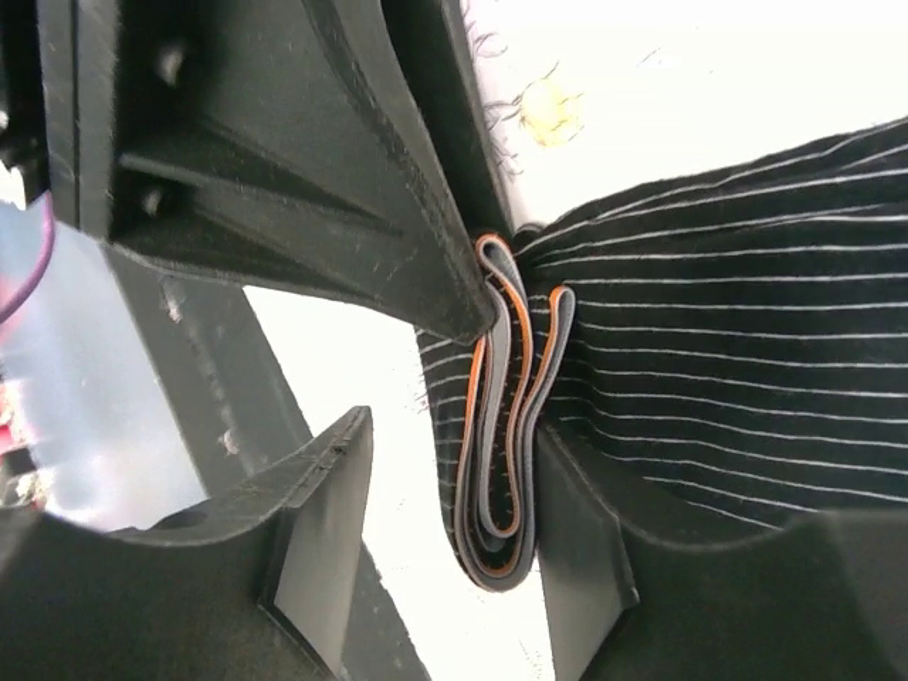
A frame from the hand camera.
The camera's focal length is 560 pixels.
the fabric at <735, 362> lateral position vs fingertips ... 0.06 meters right.
